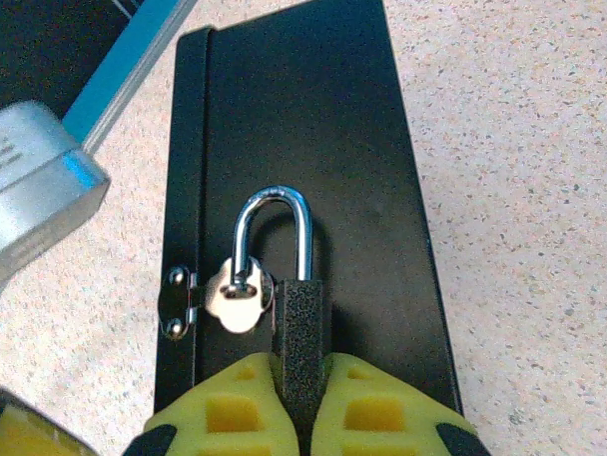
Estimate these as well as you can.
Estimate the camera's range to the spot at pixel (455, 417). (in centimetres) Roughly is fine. That's 6 centimetres.
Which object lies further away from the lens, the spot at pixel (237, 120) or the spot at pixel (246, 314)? The spot at pixel (237, 120), I'd say.
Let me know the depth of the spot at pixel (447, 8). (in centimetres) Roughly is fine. Around 34 centimetres.
